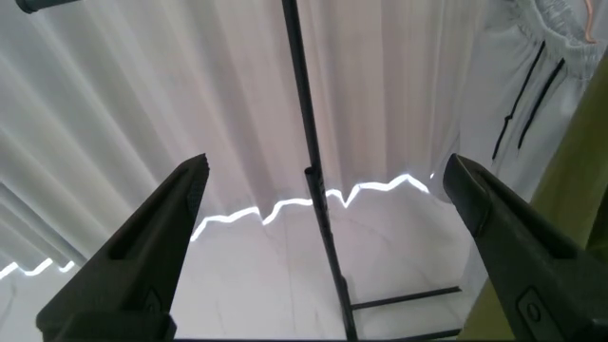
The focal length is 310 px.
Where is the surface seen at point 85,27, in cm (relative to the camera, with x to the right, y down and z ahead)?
(-67.2, -45.1, 94.6)

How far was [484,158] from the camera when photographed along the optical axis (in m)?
0.637

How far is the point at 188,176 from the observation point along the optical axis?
0.508 feet

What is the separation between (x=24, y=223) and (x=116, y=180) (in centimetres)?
46.2

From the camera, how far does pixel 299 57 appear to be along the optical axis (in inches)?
19.16

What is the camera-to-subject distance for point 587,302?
0.084 m

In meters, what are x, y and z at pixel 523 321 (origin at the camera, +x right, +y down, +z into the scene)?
(0.077, 0.052, 0.106)

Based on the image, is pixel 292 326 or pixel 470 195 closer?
pixel 470 195

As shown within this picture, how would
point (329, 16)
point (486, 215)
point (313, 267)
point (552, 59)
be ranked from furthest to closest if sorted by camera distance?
1. point (313, 267)
2. point (329, 16)
3. point (552, 59)
4. point (486, 215)

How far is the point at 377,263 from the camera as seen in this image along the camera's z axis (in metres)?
1.262

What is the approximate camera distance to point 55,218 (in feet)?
4.470

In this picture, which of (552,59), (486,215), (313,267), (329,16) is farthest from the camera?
(313,267)

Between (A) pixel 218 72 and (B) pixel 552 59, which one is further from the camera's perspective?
(A) pixel 218 72

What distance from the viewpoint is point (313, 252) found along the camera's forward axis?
4.458ft

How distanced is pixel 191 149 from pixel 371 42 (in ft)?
2.712

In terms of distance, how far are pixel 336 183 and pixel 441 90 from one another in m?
0.609

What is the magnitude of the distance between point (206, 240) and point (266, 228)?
299mm

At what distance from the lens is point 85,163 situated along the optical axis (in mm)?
1236

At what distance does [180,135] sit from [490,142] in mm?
1083

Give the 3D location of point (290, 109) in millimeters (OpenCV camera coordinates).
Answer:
(-47, -257, 1265)

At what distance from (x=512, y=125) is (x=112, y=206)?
5.009ft

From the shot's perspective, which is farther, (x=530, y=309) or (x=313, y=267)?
(x=313, y=267)

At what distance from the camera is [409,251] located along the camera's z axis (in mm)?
1275
